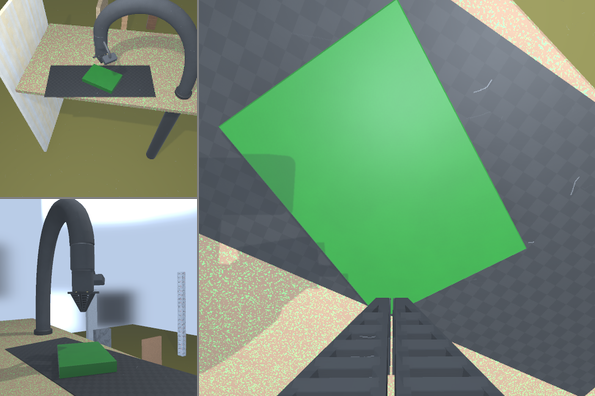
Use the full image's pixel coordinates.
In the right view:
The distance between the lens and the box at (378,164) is 203 mm.
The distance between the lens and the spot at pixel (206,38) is 199 mm.
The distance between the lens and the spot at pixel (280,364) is 319 mm.
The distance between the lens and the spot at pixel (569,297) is 282 mm.
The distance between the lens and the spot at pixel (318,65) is 179 mm.
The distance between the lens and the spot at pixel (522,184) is 238 mm.
